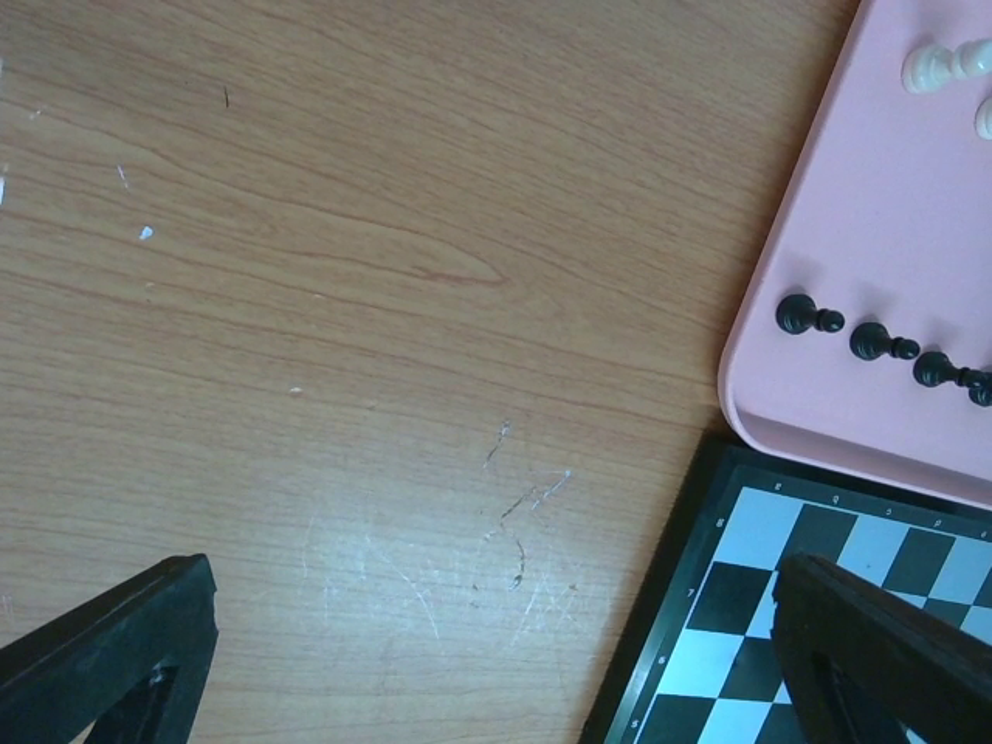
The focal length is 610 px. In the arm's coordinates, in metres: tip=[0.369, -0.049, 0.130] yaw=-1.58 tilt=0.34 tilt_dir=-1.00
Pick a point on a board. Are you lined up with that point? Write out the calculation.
Board: pixel (693, 675)
Going straight down, the gripper lands at: (394, 395)
Offset right in the picture ≈ 0.118 m
Offset up in the picture ≈ -0.129 m
Picture right, in the arm's axes = (cos(yaw), sin(yaw)) = (cos(-1.58), sin(-1.58)) = (-0.009, -1.000)
Picture up, in the arm's axes = (-sin(yaw), cos(yaw)) = (1.000, -0.009)
Move = offset right * picture right + offset up * picture up = 0.118 * (-0.009, -1.000) + (-0.129) * (1.000, -0.009) = (-0.130, -0.117) m
Goal = tip + move = (0.369, -0.049) + (-0.130, -0.117) = (0.239, -0.166) m
Length of the move = sqrt((-0.130)^2 + (-0.117)^2) = 0.175 m
Lined up (within 0.02 m)? 0.175 >= 0.02, so no
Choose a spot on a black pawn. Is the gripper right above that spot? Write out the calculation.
Black pawn: pixel (797, 313)
Going straight down, the gripper lands at: (394, 395)
Offset right in the picture ≈ 0.152 m
Offset up in the picture ≈ 0.022 m
Picture right, in the arm's axes = (cos(yaw), sin(yaw)) = (cos(-1.58), sin(-1.58)) = (-0.009, -1.000)
Picture up, in the arm's axes = (-sin(yaw), cos(yaw)) = (1.000, -0.009)
Move = offset right * picture right + offset up * picture up = 0.152 * (-0.009, -1.000) + 0.022 * (1.000, -0.009) = (0.021, -0.152) m
Goal = tip + move = (0.369, -0.049) + (0.021, -0.152) = (0.390, -0.201) m
Length of the move = sqrt(0.021^2 + (-0.152)^2) = 0.153 m
Lined up (within 0.02 m)? 0.153 >= 0.02, so no
